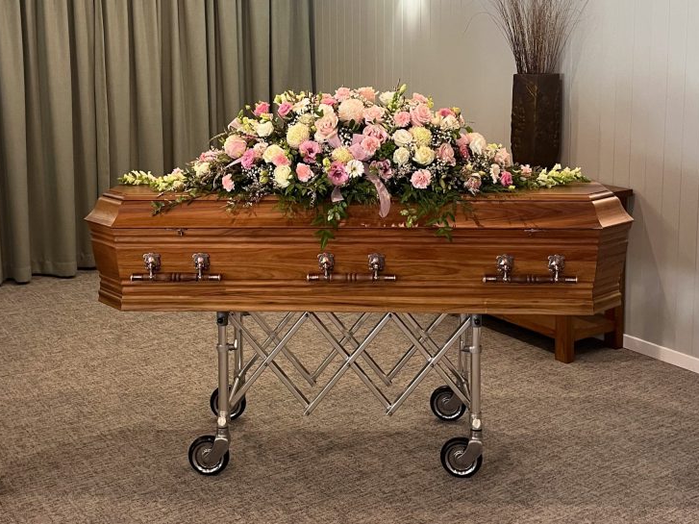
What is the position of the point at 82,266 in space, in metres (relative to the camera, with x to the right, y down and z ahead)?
(-1.68, 0.03, 6.07)

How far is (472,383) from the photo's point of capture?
9.35ft

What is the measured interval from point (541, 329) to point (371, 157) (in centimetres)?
182

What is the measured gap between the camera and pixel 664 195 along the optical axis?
157 inches

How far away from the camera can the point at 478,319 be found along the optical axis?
280 cm

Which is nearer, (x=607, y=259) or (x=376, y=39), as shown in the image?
(x=607, y=259)

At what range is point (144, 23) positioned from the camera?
236 inches

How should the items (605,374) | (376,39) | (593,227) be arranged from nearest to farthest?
1. (593,227)
2. (605,374)
3. (376,39)

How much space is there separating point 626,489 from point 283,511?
1.00 m

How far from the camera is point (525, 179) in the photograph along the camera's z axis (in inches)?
112

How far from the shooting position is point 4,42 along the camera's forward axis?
5522 millimetres

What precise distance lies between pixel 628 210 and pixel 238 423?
1.93 metres

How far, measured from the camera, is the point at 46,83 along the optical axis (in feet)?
18.8

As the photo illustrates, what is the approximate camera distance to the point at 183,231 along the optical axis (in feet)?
8.77

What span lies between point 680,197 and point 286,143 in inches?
76.2

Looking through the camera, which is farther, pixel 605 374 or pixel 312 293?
pixel 605 374

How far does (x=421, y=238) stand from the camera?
2.67 meters

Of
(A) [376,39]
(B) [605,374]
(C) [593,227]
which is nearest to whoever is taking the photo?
(C) [593,227]

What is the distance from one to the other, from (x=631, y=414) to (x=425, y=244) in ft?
4.12

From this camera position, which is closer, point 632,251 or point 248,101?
point 632,251

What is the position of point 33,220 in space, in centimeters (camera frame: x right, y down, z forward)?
(-192, -25, 588)

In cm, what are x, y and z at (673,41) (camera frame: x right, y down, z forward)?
(129, -88, 385)

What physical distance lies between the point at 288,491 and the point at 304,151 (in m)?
1.00
